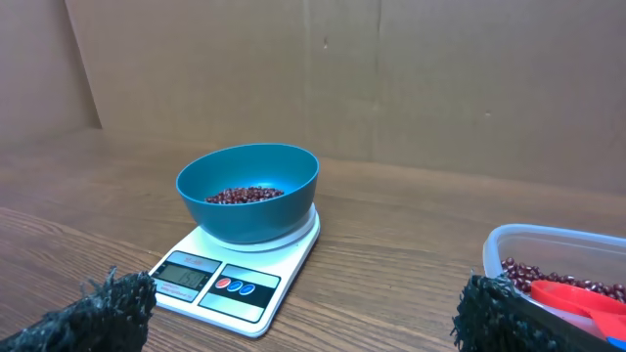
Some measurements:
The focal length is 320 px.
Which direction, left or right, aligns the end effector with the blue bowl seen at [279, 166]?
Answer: left
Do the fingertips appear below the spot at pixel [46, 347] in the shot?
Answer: no
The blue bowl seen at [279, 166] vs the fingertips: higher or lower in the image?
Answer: higher
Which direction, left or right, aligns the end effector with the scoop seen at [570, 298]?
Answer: right
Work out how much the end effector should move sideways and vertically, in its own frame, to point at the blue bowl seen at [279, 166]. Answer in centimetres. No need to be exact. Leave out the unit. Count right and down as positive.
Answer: -5, 11
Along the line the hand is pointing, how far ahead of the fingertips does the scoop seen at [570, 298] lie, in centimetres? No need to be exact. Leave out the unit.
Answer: 10
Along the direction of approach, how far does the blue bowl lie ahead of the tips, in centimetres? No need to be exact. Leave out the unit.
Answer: 34
